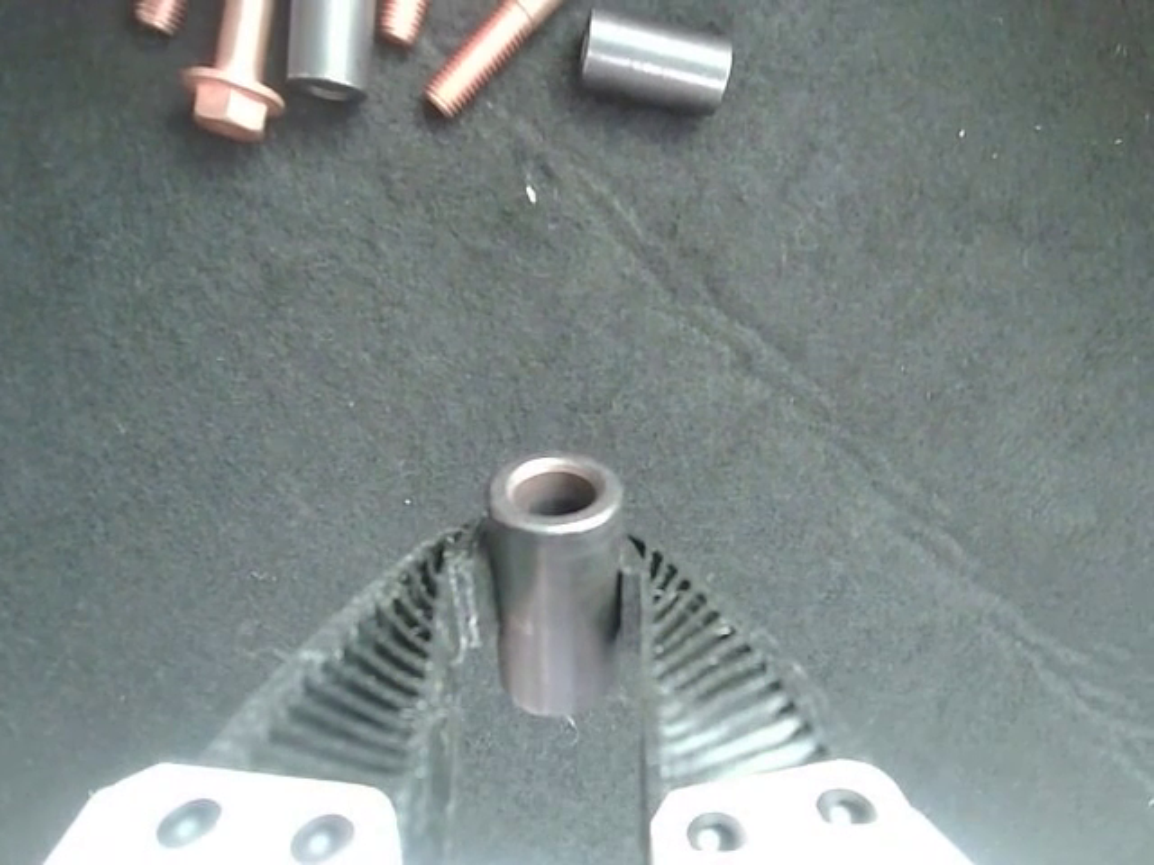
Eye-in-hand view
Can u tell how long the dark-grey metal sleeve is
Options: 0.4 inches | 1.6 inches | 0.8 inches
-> 1.6 inches
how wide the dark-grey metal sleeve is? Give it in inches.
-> 0.7 inches
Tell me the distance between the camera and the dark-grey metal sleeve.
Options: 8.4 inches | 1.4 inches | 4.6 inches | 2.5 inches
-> 4.6 inches
